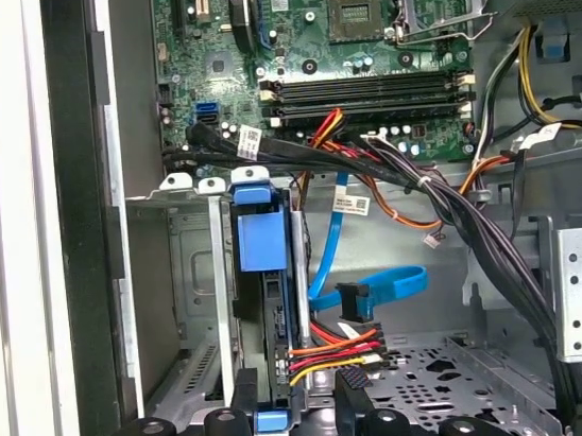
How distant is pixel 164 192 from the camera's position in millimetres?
195

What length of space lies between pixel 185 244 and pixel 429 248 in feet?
0.663

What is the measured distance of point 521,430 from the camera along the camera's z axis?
214 mm

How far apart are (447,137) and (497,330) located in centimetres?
15.4

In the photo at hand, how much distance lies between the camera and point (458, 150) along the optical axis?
0.336m

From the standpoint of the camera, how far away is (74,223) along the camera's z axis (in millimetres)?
175

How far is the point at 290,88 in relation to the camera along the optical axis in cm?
32.6

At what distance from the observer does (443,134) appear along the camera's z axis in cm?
33.6

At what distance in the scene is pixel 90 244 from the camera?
0.175m

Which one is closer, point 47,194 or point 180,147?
point 180,147

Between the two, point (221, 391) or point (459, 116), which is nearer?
point (221, 391)

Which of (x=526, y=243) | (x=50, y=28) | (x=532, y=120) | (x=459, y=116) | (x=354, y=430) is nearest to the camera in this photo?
(x=354, y=430)

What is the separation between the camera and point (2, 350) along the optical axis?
1.137ft

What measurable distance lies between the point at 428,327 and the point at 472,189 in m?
0.120

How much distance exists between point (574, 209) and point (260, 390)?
0.190m

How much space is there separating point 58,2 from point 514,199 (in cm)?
26.4

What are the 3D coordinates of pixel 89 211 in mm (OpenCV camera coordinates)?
(-86, -3, 175)

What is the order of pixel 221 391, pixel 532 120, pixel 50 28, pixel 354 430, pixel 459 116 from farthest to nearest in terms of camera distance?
pixel 459 116
pixel 532 120
pixel 221 391
pixel 50 28
pixel 354 430

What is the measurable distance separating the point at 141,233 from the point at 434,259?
0.233 meters

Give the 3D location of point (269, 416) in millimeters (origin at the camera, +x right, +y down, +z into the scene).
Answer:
(-10, 92, 192)

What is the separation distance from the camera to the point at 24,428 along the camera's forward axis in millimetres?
347

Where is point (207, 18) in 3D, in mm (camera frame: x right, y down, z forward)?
(-65, -155, 326)

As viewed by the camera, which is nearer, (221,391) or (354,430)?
(354,430)
